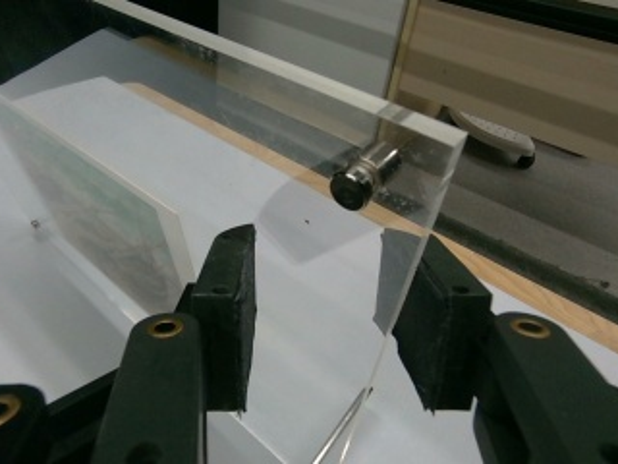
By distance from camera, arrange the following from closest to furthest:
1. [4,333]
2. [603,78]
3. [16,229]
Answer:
[4,333], [16,229], [603,78]

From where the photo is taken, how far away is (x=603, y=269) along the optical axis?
4.347 ft

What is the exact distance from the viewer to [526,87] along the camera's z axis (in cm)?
119.6

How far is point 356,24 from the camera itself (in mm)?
1355

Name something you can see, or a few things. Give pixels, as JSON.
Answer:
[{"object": "standoff", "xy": [360, 178]}]

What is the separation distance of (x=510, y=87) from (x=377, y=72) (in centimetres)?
40.4

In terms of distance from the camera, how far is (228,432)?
10.17 inches

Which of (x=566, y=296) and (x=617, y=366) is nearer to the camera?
(x=617, y=366)

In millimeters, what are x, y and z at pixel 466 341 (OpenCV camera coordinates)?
(28, 19, 76)

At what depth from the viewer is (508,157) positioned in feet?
5.82

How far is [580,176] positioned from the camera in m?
1.72

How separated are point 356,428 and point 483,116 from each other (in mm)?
1245

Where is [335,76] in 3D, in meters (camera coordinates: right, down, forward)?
(0.090, -0.551, 1.491)

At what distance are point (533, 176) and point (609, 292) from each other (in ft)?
1.90

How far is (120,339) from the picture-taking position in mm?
296

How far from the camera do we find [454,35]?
4.068 ft

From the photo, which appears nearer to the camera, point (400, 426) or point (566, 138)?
point (400, 426)

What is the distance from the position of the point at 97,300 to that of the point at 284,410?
16.8 cm
